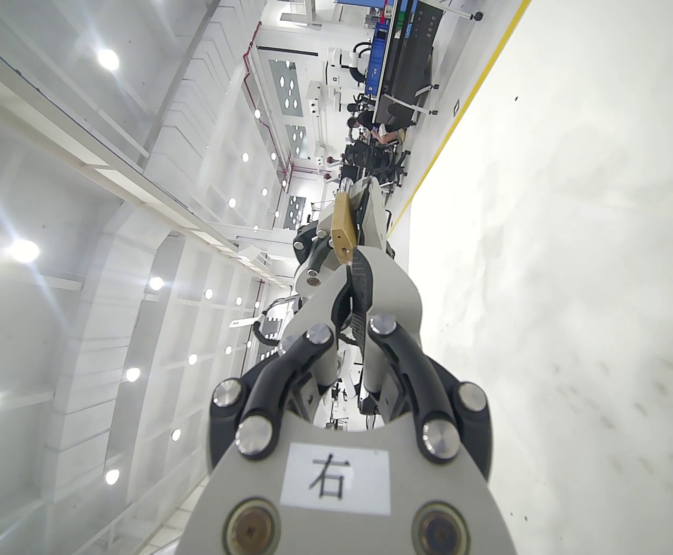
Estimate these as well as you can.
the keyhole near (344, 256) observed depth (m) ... 0.17
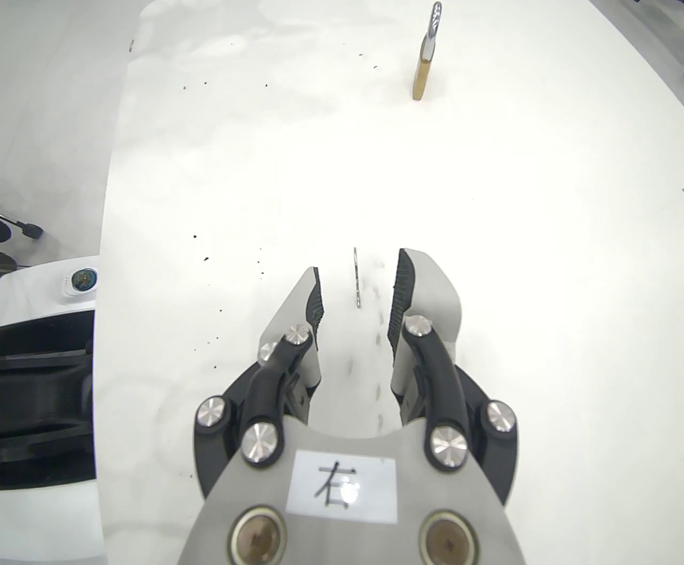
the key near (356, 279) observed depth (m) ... 0.17
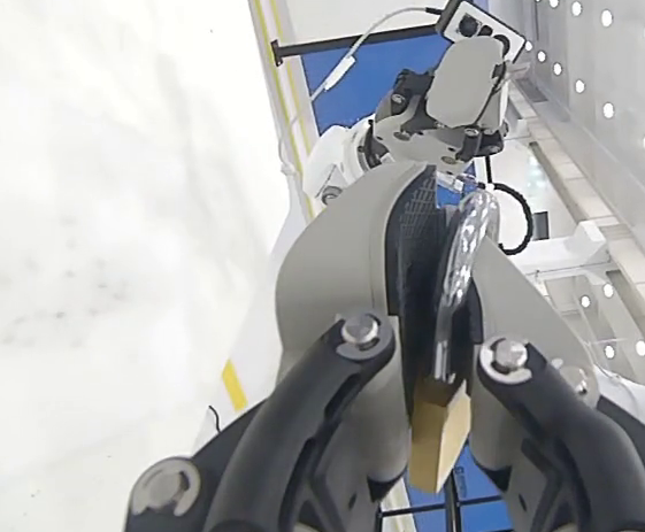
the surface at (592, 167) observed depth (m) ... 6.36
